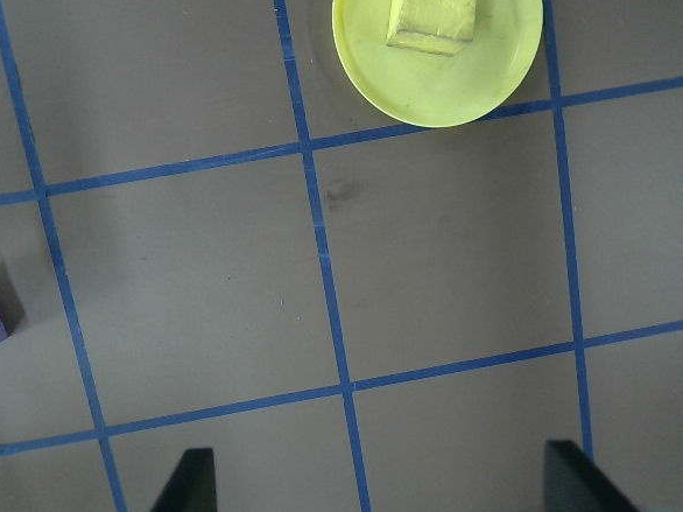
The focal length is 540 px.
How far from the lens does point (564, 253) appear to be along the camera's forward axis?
1.738 feet

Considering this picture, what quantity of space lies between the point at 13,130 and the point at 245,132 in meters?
0.20

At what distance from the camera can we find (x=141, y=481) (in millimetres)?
541

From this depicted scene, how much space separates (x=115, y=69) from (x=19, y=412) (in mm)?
340

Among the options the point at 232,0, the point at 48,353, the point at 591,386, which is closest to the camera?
the point at 232,0

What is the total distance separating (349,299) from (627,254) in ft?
0.92

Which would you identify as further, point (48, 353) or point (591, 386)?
point (591, 386)

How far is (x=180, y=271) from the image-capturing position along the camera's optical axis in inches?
19.97

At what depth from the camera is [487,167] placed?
51.0 centimetres

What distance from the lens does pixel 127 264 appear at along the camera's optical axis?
19.81 inches

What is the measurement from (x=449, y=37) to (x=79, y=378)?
45.8 cm

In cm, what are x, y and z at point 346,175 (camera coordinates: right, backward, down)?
(0.5, -50.3, -7.5)

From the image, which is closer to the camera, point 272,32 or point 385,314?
point 272,32

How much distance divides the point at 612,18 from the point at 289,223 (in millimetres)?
352

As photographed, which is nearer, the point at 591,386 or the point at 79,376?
the point at 79,376

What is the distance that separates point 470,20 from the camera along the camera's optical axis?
0.43 m

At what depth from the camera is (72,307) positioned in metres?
0.51

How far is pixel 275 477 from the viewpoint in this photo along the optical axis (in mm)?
550

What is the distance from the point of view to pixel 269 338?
1.720ft

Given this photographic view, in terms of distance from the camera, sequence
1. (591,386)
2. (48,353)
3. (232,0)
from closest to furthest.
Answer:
(232,0), (48,353), (591,386)

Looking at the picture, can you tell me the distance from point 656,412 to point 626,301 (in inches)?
5.06

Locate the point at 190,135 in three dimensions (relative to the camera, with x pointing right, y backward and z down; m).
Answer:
(-0.137, -0.487, -0.109)

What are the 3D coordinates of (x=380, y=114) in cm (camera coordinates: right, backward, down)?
(3.6, -49.5, -13.0)
